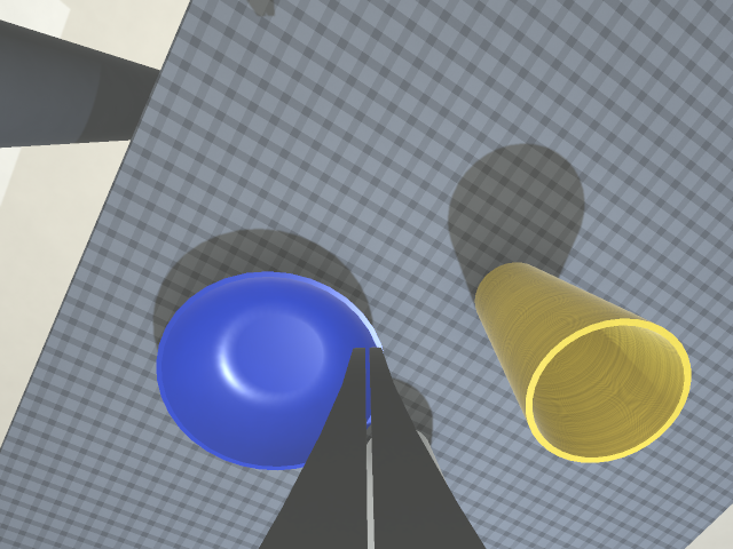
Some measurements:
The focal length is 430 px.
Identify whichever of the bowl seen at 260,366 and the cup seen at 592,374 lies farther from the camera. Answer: The bowl.
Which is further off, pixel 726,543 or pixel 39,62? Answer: Pixel 726,543.
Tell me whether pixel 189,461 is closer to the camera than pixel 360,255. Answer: Nope.
